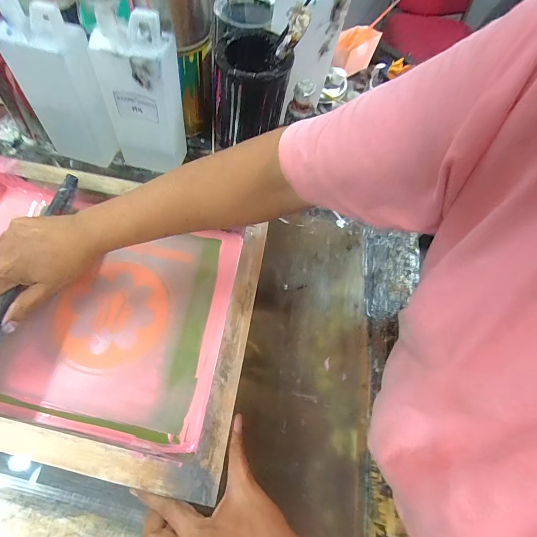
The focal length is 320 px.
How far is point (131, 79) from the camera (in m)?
0.421
